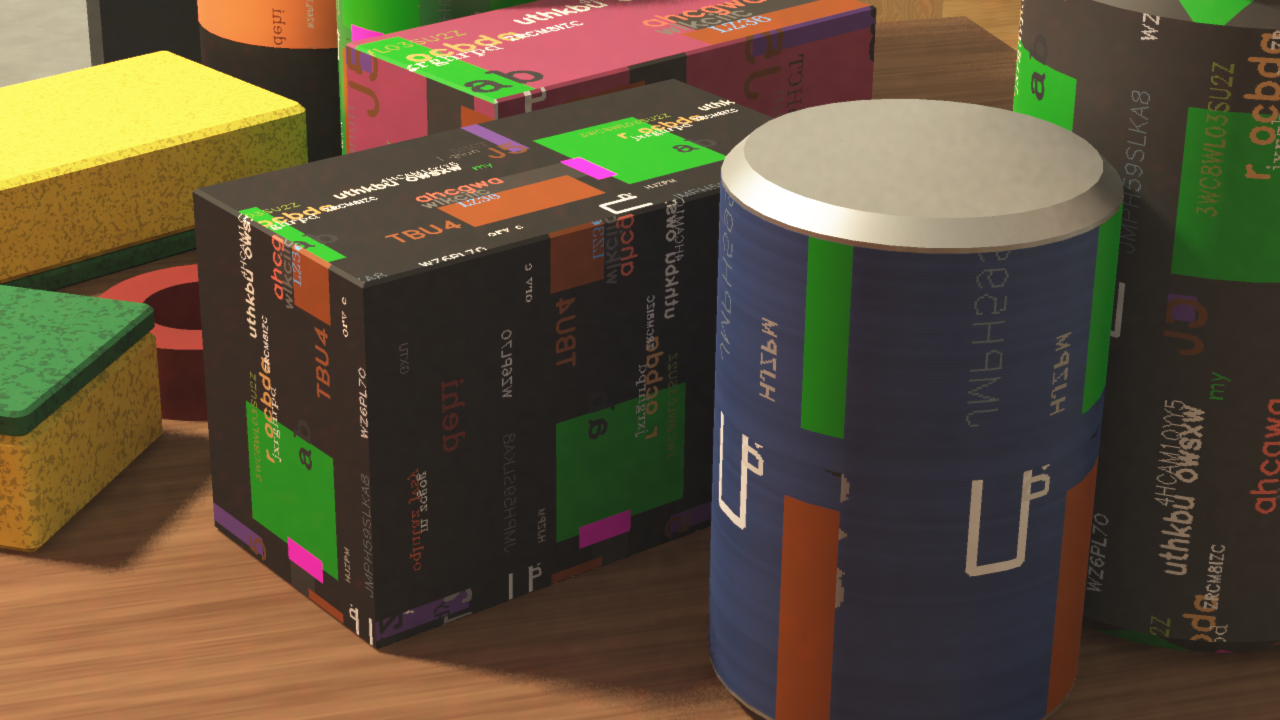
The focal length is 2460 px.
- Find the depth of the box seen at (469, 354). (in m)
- The distance from the camera to the box seen at (469, 354) is 0.491 metres.
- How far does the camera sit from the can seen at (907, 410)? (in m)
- The distance from the camera to the can seen at (907, 410) is 0.434 metres.
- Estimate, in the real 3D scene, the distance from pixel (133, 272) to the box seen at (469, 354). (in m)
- The distance from pixel (133, 272) to the box seen at (469, 354) is 0.225 metres.
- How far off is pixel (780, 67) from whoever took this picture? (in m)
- Pixel (780, 67) is at a depth of 0.649 metres.
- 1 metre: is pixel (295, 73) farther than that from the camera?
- no
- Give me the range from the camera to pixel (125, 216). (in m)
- Relative to the camera, pixel (125, 216) sits at a depth of 0.682 metres.
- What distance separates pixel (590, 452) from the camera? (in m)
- The distance between the camera and pixel (590, 452) comes out to 0.521 metres.
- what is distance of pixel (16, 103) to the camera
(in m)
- Pixel (16, 103) is at a depth of 0.712 metres.
